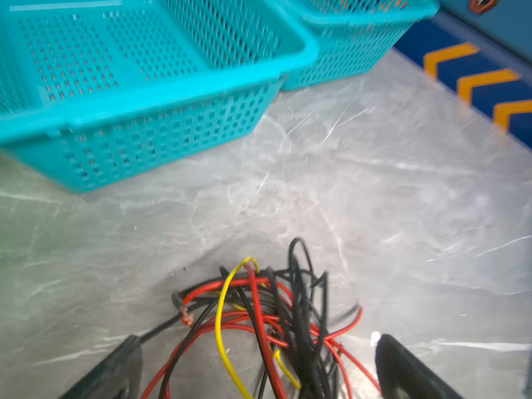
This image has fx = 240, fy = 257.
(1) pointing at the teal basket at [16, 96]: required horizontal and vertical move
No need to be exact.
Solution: left 22 centimeters, up 8 centimeters
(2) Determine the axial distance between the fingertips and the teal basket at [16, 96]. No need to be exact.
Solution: 17 centimeters
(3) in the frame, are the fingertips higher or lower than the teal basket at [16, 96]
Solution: lower
